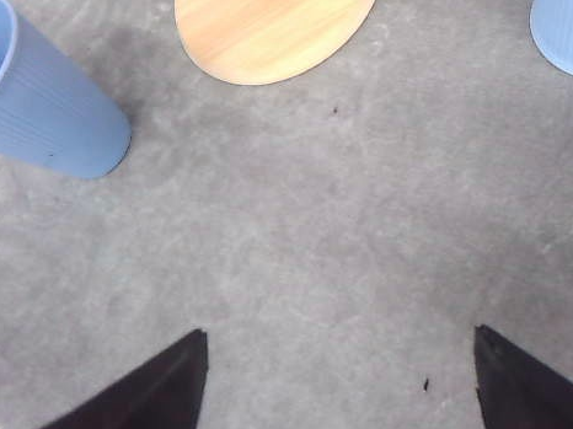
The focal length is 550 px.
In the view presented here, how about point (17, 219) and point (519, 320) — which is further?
point (17, 219)

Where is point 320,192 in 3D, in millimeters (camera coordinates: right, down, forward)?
(20, -13, 323)

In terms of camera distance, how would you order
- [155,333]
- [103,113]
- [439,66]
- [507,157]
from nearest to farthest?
[507,157] → [439,66] → [155,333] → [103,113]

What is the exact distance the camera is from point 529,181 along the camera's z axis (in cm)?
27.6

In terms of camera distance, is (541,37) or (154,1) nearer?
(541,37)

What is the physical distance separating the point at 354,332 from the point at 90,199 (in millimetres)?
209

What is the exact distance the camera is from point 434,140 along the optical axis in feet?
0.997

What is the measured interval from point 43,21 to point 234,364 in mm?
332

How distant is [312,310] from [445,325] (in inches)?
2.83

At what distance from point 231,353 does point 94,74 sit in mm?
242

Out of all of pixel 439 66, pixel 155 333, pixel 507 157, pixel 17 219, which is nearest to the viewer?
pixel 507 157

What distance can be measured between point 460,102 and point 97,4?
0.302 m

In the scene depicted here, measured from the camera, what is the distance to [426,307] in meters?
0.278

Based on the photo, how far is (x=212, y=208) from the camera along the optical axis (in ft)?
1.148

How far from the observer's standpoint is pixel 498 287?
26.7cm

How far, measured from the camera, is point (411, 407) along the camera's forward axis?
0.267m

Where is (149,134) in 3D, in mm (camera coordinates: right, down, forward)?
(-92, -54, 389)

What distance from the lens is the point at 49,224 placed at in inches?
15.73

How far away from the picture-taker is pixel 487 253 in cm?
27.4

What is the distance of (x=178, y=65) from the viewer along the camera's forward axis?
0.398 meters

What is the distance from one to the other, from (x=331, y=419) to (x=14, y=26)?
0.253m

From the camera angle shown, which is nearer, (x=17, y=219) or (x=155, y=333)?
(x=155, y=333)

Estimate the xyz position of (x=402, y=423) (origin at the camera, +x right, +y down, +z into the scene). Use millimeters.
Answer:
(56, 101, 266)
